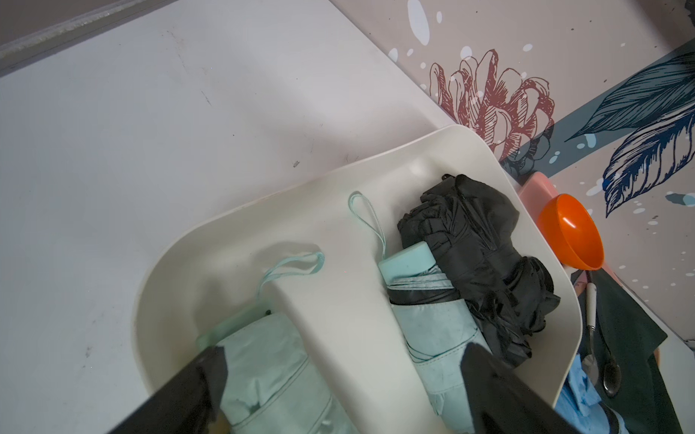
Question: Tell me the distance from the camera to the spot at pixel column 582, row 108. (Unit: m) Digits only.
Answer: 0.405

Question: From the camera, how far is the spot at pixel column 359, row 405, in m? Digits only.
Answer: 0.220

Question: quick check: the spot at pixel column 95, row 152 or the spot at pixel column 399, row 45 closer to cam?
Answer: spot at pixel column 95, row 152

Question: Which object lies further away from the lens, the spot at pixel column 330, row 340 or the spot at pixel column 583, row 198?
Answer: spot at pixel column 583, row 198

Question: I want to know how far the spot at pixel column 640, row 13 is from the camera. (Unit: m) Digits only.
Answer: 0.314

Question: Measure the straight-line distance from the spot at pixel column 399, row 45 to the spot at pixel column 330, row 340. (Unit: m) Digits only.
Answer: 0.454

